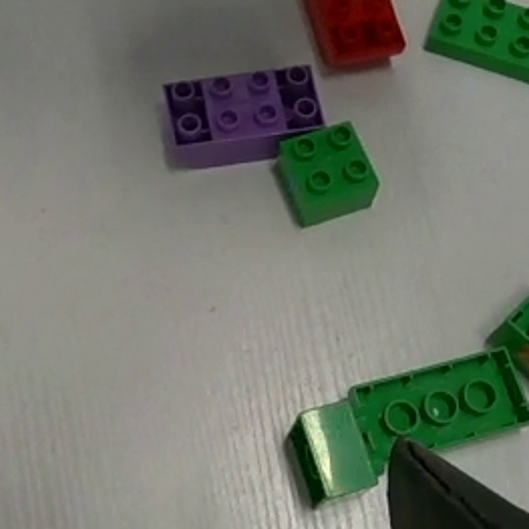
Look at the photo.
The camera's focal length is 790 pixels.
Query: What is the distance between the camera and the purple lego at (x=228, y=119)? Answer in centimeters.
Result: 32 centimeters
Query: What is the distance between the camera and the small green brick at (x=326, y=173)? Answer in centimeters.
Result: 31 centimeters
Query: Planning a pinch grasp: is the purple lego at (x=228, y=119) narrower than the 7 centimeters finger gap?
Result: Yes
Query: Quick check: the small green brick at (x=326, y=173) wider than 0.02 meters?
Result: Yes
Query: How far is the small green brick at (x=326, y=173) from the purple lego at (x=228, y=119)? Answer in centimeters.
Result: 5 centimeters
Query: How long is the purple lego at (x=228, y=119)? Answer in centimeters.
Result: 6 centimeters
